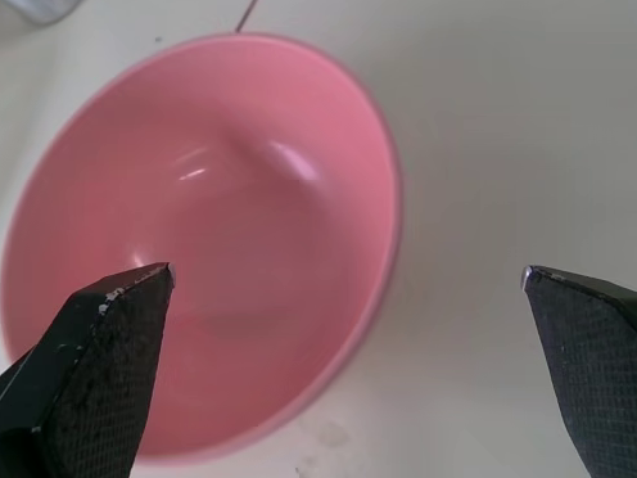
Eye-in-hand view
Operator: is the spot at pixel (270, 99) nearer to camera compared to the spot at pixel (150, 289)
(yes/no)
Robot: no
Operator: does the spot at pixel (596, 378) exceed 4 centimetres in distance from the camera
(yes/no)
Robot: yes
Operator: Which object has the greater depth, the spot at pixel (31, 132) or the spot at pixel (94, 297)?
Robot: the spot at pixel (31, 132)
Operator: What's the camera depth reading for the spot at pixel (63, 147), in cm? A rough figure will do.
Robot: around 16 centimetres
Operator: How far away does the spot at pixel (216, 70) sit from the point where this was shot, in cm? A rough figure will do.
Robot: around 15 centimetres
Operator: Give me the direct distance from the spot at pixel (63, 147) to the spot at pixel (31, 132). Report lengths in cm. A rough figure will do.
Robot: around 9 centimetres
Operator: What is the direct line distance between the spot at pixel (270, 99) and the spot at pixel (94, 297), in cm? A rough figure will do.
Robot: around 10 centimetres
